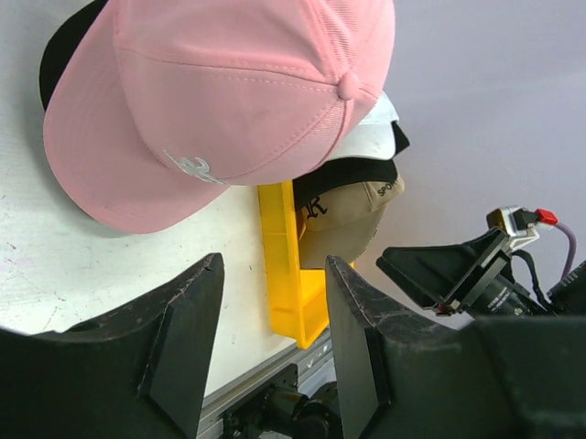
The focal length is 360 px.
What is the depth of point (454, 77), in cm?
70.8
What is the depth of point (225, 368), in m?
0.484
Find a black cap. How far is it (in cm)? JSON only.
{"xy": [59, 57], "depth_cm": 25.1}
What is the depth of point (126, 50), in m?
0.214
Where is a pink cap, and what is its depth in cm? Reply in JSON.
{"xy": [220, 101], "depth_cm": 19.3}
